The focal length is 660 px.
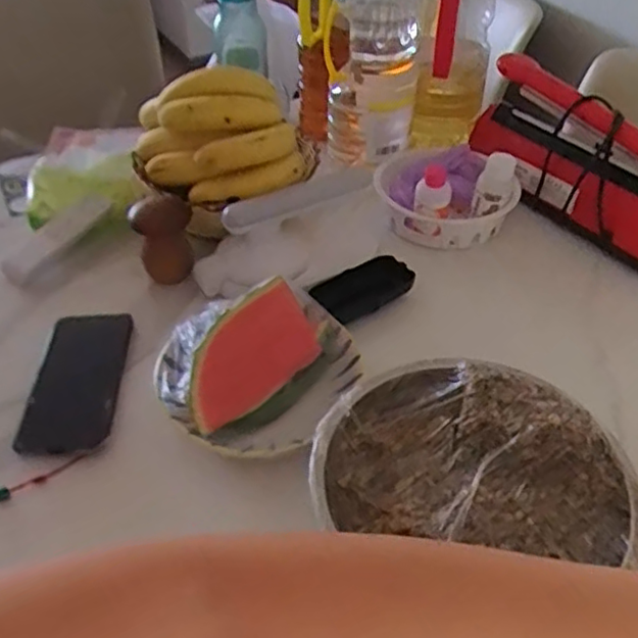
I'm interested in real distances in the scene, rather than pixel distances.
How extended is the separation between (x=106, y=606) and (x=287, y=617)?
0.073m

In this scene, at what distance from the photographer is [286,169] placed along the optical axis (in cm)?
67.9

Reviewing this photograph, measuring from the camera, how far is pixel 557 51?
1.014 m

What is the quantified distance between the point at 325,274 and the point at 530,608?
43.0cm

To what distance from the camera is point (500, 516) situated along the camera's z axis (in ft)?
1.426

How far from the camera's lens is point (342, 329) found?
0.588 metres

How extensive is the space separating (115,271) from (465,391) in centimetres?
43.8

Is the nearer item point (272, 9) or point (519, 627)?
point (519, 627)

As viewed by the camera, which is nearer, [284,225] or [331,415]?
[331,415]

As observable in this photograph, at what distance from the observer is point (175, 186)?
2.281 feet

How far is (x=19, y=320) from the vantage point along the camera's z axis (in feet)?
2.160

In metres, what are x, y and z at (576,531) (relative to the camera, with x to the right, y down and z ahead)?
(0.168, 0.139, 0.429)

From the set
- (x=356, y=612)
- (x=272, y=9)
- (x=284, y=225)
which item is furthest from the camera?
(x=272, y=9)

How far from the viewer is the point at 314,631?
0.898 ft

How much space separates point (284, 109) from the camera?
0.863 metres

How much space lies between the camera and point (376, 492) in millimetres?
468

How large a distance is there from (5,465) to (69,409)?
6.6 centimetres

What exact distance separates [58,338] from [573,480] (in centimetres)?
46.8

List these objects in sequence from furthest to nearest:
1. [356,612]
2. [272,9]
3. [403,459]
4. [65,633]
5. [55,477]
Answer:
[272,9] → [55,477] → [403,459] → [356,612] → [65,633]

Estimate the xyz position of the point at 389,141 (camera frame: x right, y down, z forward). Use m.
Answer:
(0.083, -0.208, 0.771)

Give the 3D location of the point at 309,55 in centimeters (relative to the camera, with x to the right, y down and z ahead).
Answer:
(-1.1, -32.4, 80.7)

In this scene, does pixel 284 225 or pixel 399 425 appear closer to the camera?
pixel 399 425

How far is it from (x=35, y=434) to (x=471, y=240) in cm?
46.5
